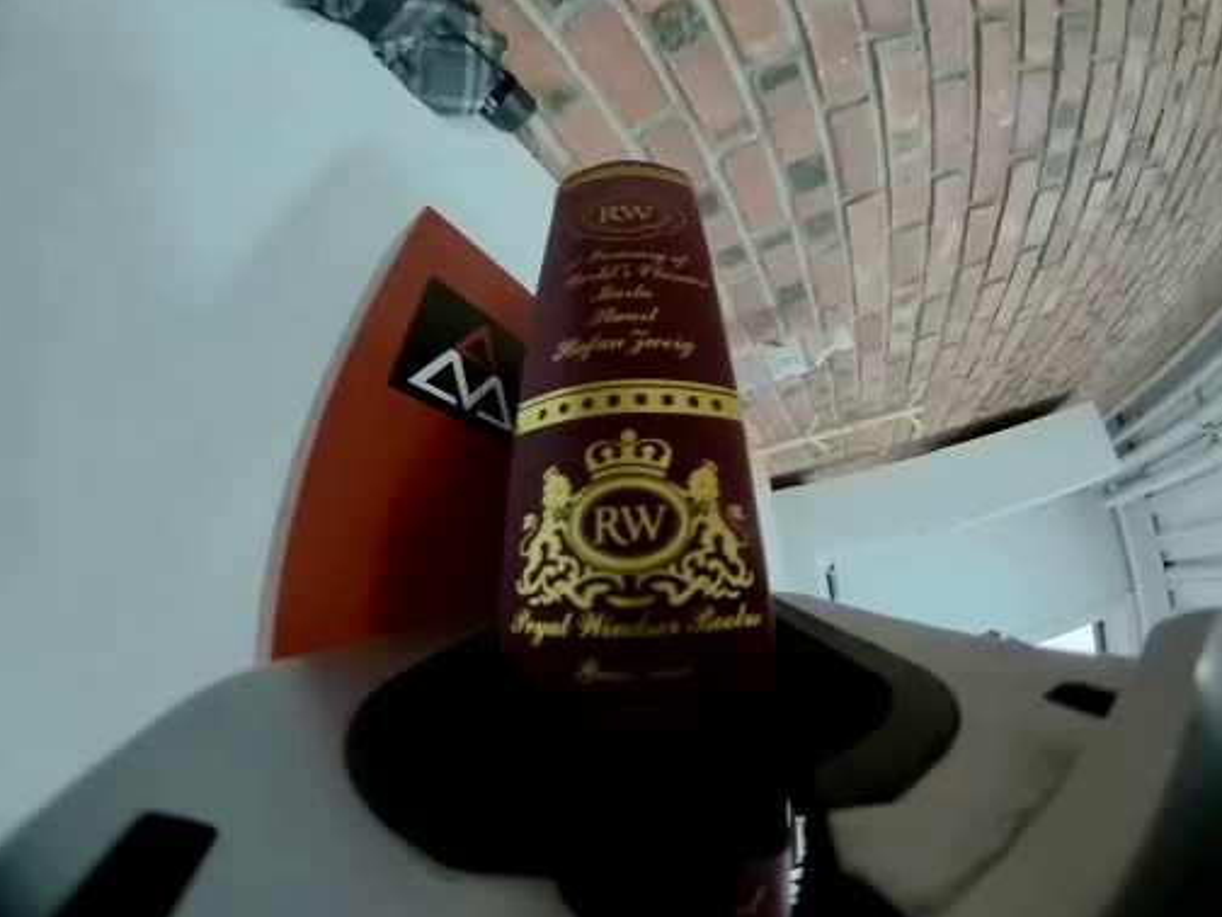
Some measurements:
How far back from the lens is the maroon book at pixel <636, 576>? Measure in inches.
~3.3 inches.

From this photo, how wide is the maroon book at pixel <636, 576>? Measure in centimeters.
~6.6 centimeters.

